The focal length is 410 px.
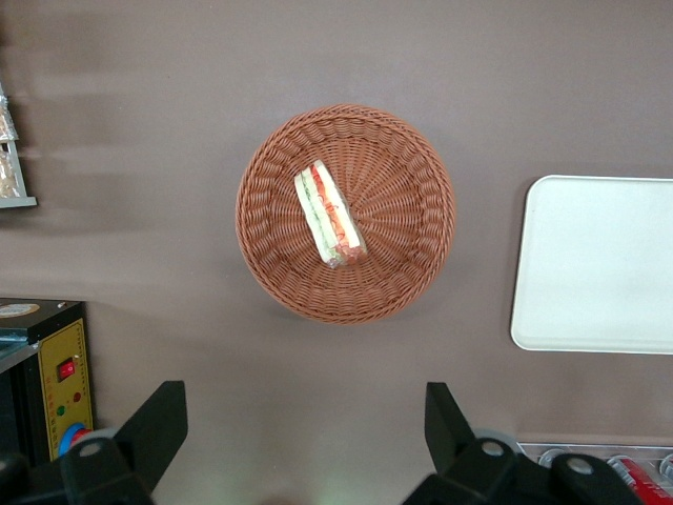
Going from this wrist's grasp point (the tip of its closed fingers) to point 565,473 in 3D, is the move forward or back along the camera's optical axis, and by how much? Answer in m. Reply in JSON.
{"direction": "back", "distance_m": 0.070}

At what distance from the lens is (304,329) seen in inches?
25.01

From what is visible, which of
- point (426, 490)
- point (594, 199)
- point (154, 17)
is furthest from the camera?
point (594, 199)

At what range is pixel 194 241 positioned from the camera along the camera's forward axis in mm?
610

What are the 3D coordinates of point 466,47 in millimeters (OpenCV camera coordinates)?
(172, -285, 550)

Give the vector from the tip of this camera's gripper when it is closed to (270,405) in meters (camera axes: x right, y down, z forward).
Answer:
(-0.100, 0.188, 0.499)

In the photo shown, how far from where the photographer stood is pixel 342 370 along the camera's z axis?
0.648 metres

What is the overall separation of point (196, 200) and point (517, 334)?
526mm

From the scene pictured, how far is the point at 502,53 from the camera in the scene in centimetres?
55.0

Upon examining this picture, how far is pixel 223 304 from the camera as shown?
629 millimetres

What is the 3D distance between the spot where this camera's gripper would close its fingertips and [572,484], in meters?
0.098

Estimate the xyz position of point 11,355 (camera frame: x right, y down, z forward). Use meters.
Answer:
(-0.397, 0.117, 0.491)

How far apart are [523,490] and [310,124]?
0.491m

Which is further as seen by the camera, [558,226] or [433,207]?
[558,226]

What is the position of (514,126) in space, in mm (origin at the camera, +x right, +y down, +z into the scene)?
(246, -184, 569)

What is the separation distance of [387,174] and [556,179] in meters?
0.244

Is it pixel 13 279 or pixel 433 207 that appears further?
pixel 13 279

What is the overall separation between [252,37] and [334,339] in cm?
44.9

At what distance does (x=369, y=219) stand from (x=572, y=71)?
0.342 meters

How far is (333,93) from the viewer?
1.850ft

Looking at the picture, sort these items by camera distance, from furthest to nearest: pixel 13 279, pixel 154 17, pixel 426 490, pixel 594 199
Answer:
pixel 13 279, pixel 594 199, pixel 154 17, pixel 426 490

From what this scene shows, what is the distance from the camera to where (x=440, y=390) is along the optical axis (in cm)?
13.6

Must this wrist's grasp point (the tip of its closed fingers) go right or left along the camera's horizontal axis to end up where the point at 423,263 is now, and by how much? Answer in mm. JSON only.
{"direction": "right", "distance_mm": 129}

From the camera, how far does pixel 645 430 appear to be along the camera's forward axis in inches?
26.01

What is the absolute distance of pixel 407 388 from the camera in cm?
65.3

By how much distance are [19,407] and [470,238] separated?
0.648 m

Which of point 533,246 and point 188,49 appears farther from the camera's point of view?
point 533,246
